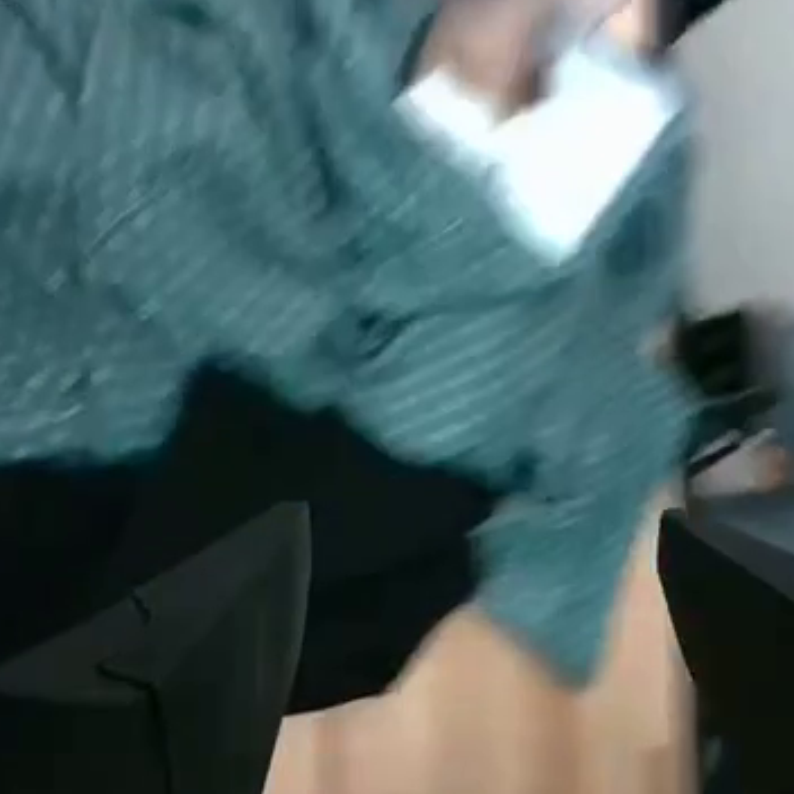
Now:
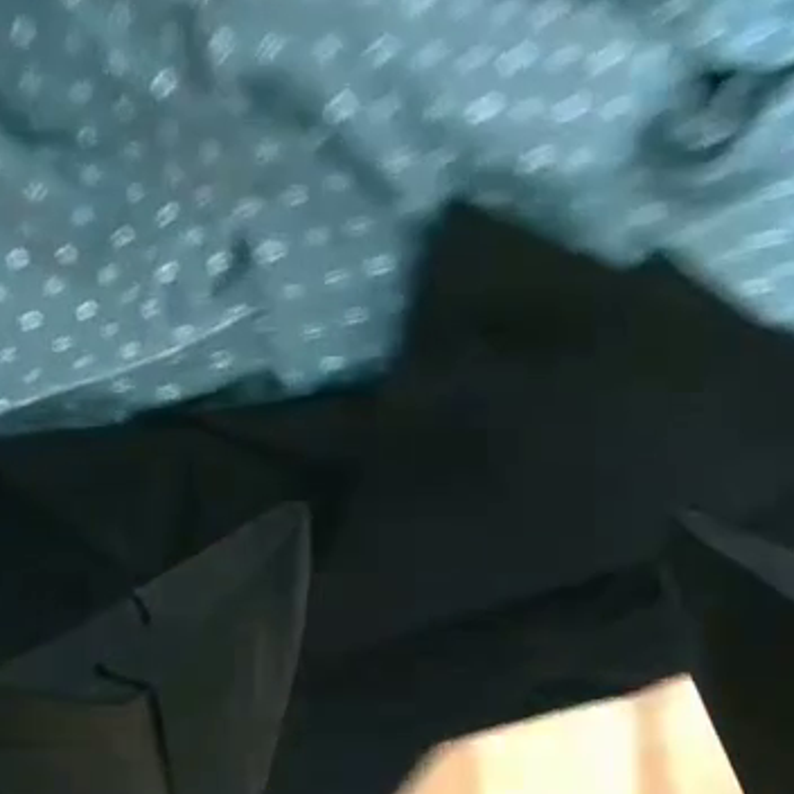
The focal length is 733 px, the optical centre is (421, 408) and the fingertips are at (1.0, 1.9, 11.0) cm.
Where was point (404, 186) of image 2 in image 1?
[180, 351]
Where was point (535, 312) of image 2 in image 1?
[250, 430]
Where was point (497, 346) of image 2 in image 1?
[226, 446]
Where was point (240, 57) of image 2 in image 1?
[99, 277]
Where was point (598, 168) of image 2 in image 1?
[288, 357]
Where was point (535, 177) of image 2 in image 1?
[252, 357]
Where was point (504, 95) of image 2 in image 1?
[240, 311]
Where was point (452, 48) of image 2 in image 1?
[215, 286]
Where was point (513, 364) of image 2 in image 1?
[234, 458]
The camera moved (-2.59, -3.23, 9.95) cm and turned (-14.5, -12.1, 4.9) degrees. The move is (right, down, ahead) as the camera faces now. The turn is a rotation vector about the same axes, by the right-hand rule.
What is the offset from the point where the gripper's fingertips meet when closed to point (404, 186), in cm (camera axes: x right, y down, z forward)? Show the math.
Match in image 1: (180, 351)
Lens distortion: small
Corrected for the turn = (180, 351) rotated by (14.5, 12.1, -4.9) degrees = (324, 178)
Shift in x = 324 − 404 = -80 px
Pixels from centre = 324 − 421 = -97 px
Depth = (focal length × move right − pixels from centre × move ahead) ÷ shift = (733 × (-2.59) − (-97) × 9.95) ÷ (-80) = (-1898.47 − (-965.15)) ÷ (-80) = -933.32 ÷ (-80) = 11.7 cm
Right of the camera = (x − centre x) × depth ÷ focal length = (404 − 421) × 11.7 ÷ 733 = -0.3 cm
Down from the camera = (y − centre y) × depth ÷ focal length = (186 − 408) × 11.7 ÷ 733 = -3.5 cm
Offset = (right, down, depth) − fingertips = (-0.3, -3.5, 11.7) − (1.0, 1.9, 11.0) = (-1.3, -5.4, 0.7) cm
Would closing now pinch that exact spot? no
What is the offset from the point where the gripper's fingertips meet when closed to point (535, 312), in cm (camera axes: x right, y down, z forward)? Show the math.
Match in image 1: (250, 430)
Lens distortion: small
Corrected for the turn = (250, 430) rotated by (14.5, 12.1, -4.9) degrees = (401, 251)
Shift in x = 401 − 535 = -134 px
Pixels from centre = 401 − 421 = -20 px
Depth = (focal length × move right − pixels from centre × move ahead) ÷ shift = (733 × (-2.59) − (-20) × 9.95) ÷ (-134) = (-1898.47 − (-199)) ÷ (-134) = -1699.47 ÷ (-134) = 12.7 cm
Right of the camera = (x − centre x) × depth ÷ focal length = (535 − 421) × 12.7 ÷ 733 = 2.0 cm
Down from the camera = (y − centre y) × depth ÷ focal length = (312 − 408) × 12.7 ÷ 733 = -1.7 cm
Offset = (right, down, depth) − fingertips = (2.0, -1.7, 12.7) − (1.0, 1.9, 11.0) = (1.0, -3.6, 1.7) cm
Would closing now pinch that exact spot? no
